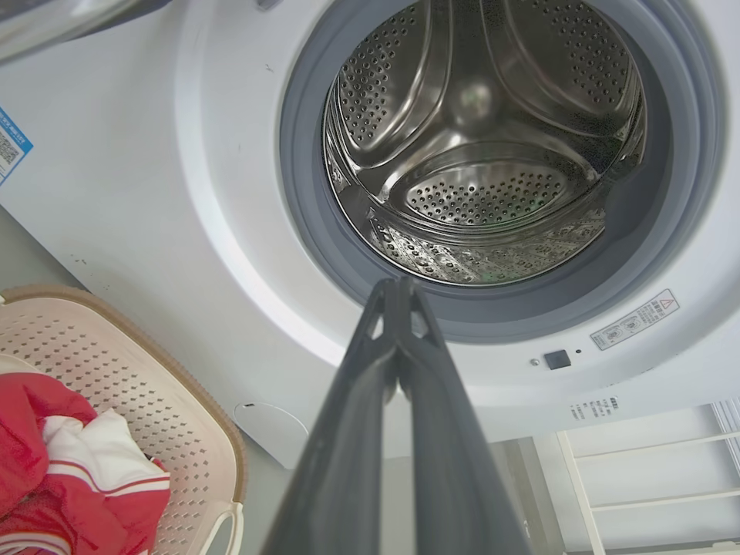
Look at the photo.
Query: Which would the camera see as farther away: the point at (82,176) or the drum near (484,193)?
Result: The drum near (484,193).
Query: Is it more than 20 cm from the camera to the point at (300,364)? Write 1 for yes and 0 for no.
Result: 1
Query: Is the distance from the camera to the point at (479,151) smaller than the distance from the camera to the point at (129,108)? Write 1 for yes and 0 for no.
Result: 0
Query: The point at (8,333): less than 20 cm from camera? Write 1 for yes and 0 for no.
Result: 0
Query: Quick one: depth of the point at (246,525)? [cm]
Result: About 55.8 cm from the camera.
